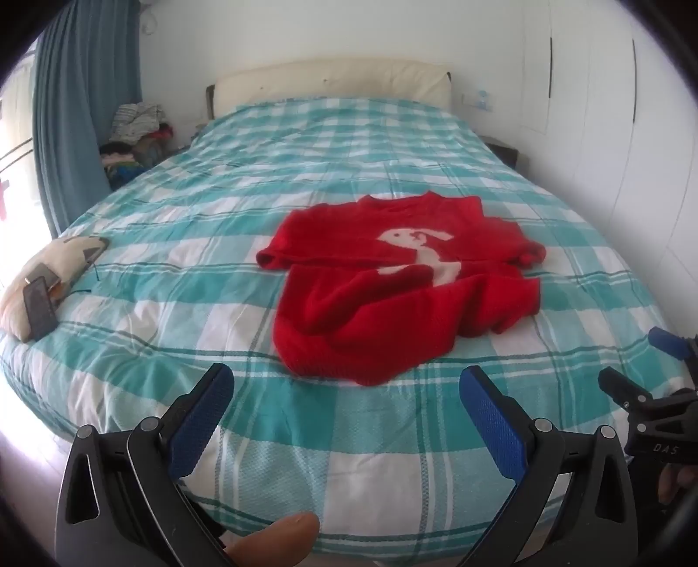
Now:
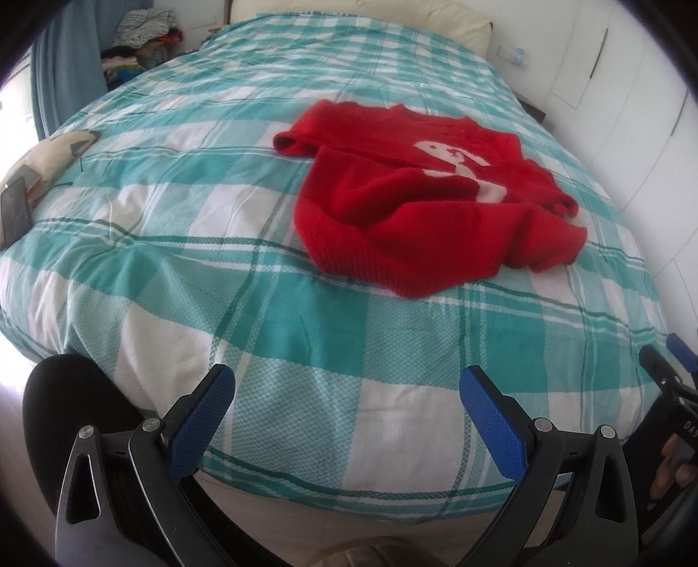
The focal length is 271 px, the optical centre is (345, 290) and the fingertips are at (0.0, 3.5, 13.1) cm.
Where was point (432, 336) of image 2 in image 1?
[390, 414]
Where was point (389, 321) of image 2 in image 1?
[354, 406]
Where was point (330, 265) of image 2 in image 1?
[301, 371]
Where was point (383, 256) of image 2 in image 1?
[342, 357]
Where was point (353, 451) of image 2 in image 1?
[327, 504]
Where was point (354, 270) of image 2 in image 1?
[321, 372]
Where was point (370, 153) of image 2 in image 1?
[336, 259]
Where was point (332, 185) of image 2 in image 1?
[302, 299]
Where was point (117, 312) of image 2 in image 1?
[148, 409]
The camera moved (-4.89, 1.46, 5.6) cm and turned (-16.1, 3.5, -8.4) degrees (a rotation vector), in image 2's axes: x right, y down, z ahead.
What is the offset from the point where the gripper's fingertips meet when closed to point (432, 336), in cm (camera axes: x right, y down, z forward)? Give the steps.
Same point in image 1: (390, 414)
Lens distortion: small
Corrected for the turn = (390, 414) rotated by (16.1, -3.5, 8.4) degrees = (358, 334)
Disparity in x = 358 - 432 = -74 px
Pixels from centre = 358 - 345 = 13 px
Depth = (focal length · move right - pixels from centre · move ahead) / disparity = (271 · (-4.89) - 13 · 5.6) / (-74) = (-1325.19 - 72.8) / (-74) = -1397.99 / (-74) = 18.9 cm
Right of the camera ≈ 6.4 cm
Down from the camera ≈ 3.4 cm
Offset = (right, down, depth) - fingertips = (6.4, 3.4, 18.9) - (0.0, 3.5, 13.1) = (6.4, -0.1, 5.8) cm
Between the fingers? no
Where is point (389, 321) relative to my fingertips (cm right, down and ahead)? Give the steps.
Same point in image 1: (354, 406)
Lens distortion: small
Corrected for the turn = (354, 406) rotated by (16.1, -3.5, 8.4) degrees = (327, 323)
Disparity in x = 327 - 389 = -62 px
Pixels from centre = 327 - 345 = -18 px
Depth = (focal length · move right - pixels from centre · move ahead) / disparity = (271 · (-4.89) - (-18) · 5.6) / (-62) = (-1325.19 - (-100.8)) / (-62) = -1224.39 / (-62) = 19.7 cm
Right of the camera = (x - centre x) · depth / focal length = (389 - 345) · 19.7 / 271 = 3.2 cm
Down from the camera = (y - centre y) · depth / focal length = (321 - 290) · 19.7 / 271 = 2.3 cm
Offset = (right, down, depth) - fingertips = (3.2, 2.3, 19.7) - (0.0, 3.5, 13.1) = (3.2, -1.2, 6.6) cm
Between the fingers? no
